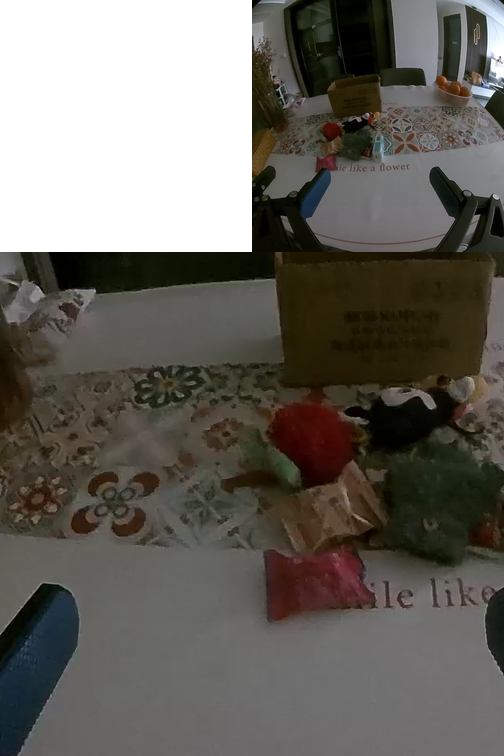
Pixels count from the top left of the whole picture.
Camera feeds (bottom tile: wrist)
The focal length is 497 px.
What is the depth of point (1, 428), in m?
0.578
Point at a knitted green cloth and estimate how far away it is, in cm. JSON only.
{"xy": [437, 502], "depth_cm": 38.0}
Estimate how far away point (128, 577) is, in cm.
39.3
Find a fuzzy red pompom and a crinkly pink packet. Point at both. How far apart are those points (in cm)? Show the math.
Fuzzy red pompom: at (311, 435), depth ≈ 42.3 cm
Crinkly pink packet: at (311, 582), depth ≈ 35.0 cm
Difference in the image plane ≈ 10.8 cm
Depth difference = 42.3 - 35.0 = 7.3 cm
Straight-line distance = √(difference in the image plane² + depth difference²) = √(10.8² + 7.3²) = 13.0 cm
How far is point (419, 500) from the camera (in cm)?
38.2
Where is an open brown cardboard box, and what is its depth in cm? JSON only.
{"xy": [383, 303], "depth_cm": 49.8}
